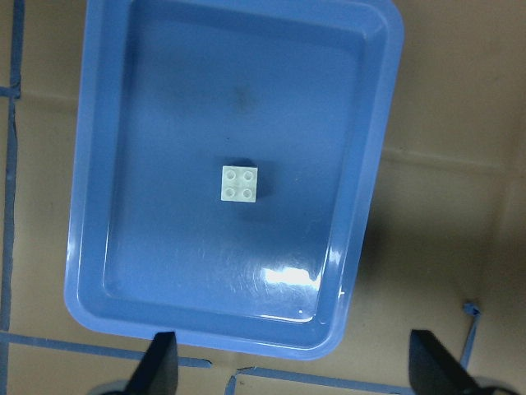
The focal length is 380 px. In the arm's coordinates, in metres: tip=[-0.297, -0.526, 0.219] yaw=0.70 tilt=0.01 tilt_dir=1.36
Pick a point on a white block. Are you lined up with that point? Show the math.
White block: at (240, 180)
Where the gripper would land: (277, 234)
Error right in the picture ≈ -0.034 m
Error up in the picture ≈ 0.055 m
Picture right, in the arm's axes = (cos(yaw), sin(yaw)) = (cos(0.70), sin(0.70)) = (0.765, 0.644)
Picture up, in the arm's axes = (-sin(yaw), cos(yaw)) = (-0.644, 0.765)
Move = error right × picture right + error up × picture up = -0.034 × (0.765, 0.644) + 0.055 × (-0.644, 0.765) = (-0.061, 0.020) m
New position = tip + move = (-0.297, -0.526) + (-0.061, 0.020) = (-0.358, -0.506) m
Distance to move = √((-0.061)² + 0.020²) = 0.064 m
Lined up (within 0.02 m)? 0.064 ≥ 0.02, so no
